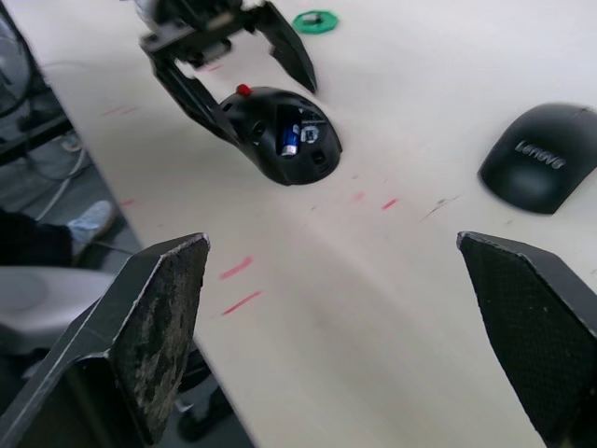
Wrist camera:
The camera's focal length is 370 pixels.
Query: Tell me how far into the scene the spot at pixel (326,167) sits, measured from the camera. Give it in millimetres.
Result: 241 mm
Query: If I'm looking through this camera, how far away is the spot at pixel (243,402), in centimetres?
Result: 16.0 cm
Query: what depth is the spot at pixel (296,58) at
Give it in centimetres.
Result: 26.4 cm
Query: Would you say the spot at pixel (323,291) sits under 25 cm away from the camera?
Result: yes
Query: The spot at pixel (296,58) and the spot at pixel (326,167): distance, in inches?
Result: 3.5 in
